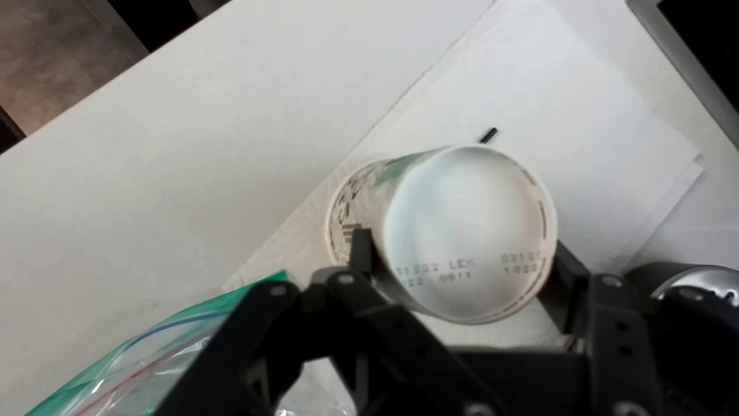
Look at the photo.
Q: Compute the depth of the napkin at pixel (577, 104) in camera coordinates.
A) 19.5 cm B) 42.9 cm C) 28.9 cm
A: C)
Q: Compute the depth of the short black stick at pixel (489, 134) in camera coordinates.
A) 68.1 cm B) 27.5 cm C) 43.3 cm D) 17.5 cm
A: B)
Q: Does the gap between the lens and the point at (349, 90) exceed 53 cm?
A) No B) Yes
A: A)
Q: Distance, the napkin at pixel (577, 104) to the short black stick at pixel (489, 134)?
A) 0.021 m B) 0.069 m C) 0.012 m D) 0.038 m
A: B)
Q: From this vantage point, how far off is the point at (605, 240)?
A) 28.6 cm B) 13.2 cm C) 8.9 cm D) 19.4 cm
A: A)
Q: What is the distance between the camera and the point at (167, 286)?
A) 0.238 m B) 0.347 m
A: A)
